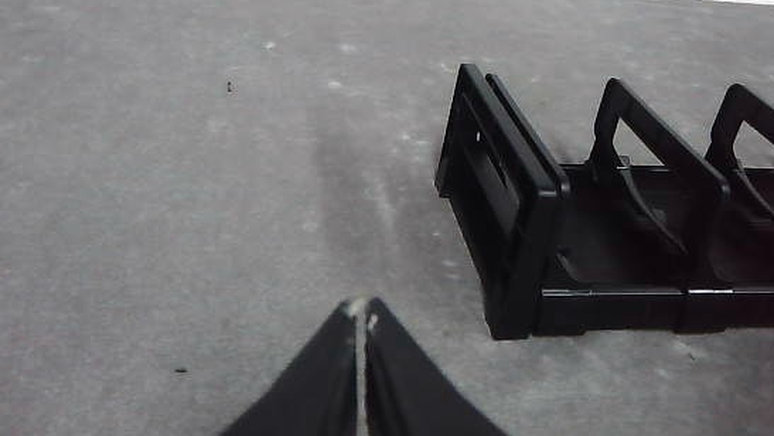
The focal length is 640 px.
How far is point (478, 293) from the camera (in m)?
0.306
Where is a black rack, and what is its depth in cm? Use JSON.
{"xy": [682, 244], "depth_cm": 29.8}
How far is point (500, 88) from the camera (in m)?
0.317
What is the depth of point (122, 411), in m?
0.235
